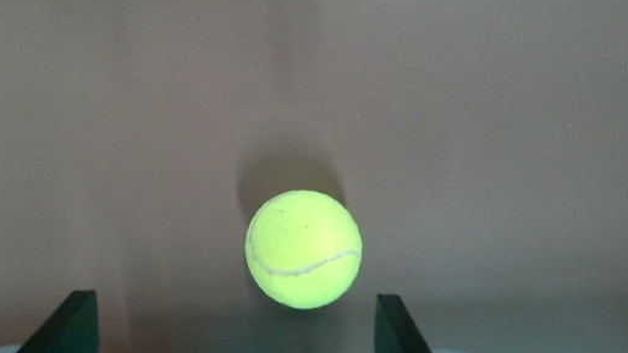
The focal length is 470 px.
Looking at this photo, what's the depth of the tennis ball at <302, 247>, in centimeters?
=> The tennis ball at <302, 247> sits about 24.5 cm away.
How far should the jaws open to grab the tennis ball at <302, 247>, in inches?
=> About 2.5 in across.
